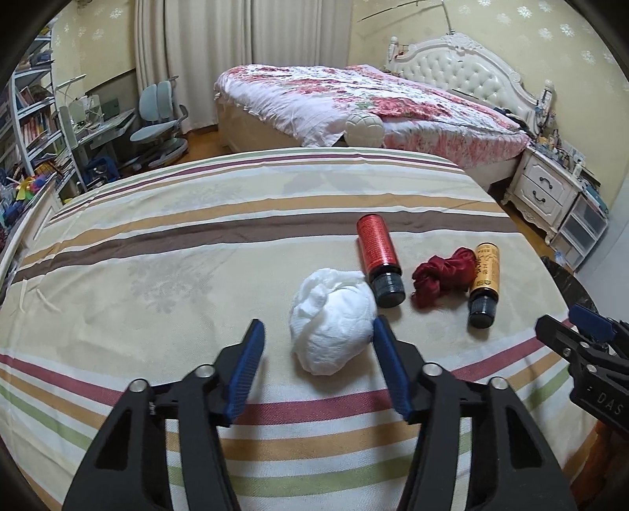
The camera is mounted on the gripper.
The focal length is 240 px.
The crumpled white tissue wad measures 4.0 cm across.
The crumpled white tissue wad at [332, 320] and the striped bedspread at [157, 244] are 17.6 cm apart.
